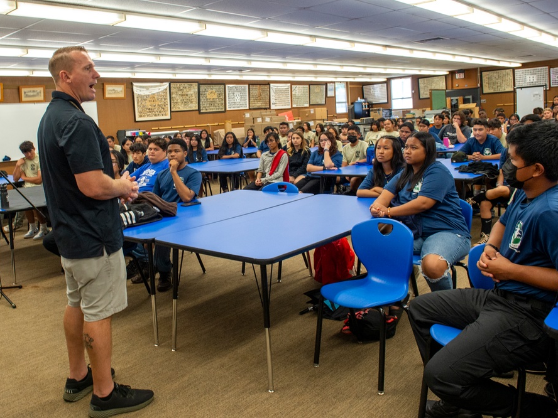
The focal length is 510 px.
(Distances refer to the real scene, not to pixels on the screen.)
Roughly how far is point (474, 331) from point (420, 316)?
348 mm

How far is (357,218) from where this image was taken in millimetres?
3326

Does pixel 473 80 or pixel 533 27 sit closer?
pixel 533 27

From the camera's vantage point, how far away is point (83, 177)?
2.10 meters

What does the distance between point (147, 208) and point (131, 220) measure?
0.75 feet

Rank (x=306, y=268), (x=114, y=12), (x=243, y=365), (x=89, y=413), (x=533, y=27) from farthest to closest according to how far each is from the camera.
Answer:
1. (x=533, y=27)
2. (x=114, y=12)
3. (x=306, y=268)
4. (x=243, y=365)
5. (x=89, y=413)

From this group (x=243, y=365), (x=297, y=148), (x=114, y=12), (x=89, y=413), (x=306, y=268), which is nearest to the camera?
(x=89, y=413)

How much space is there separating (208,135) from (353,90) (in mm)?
10720

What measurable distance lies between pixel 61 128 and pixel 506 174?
182 centimetres

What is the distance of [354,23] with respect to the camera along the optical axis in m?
7.71

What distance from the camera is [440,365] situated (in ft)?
6.27

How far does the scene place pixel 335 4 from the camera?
633 cm

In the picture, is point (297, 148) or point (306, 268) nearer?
point (306, 268)

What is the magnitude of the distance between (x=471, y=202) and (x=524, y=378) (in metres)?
4.57

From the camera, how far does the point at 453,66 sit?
56.1ft

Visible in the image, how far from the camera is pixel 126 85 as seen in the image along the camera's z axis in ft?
43.1

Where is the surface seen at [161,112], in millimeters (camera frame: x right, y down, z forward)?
(-3242, -2671, 14016)

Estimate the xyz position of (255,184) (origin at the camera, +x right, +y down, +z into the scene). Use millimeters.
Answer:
(-309, -325, 6680)

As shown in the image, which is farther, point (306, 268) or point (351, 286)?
point (306, 268)

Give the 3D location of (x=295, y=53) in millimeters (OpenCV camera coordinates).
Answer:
(340, -3185, 10475)

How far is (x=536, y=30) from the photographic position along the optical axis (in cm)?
1021

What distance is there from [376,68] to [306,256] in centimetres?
1234

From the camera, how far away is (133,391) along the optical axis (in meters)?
2.49
